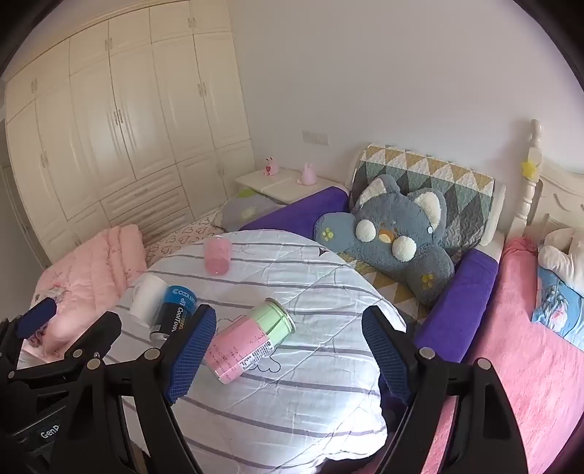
> Out of the pink-and-green can located at <248, 341> and the surface at <288, 267>, which one is the farther away? Reply in plain English.
I'd go with the surface at <288, 267>.
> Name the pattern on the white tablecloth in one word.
Striped
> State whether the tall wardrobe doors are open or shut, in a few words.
They are shut.
> Which one is more in the foreground, the surface at <170, 382> or the pink cup located at <217, 259>? Reply in plain English.
The surface at <170, 382>.
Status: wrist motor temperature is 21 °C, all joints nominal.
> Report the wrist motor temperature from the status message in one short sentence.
The wrist motor temperature is 21 °C.
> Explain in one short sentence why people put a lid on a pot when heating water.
A lid traps heat and steam so the water boils sooner.
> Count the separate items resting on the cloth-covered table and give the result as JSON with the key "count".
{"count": 4}
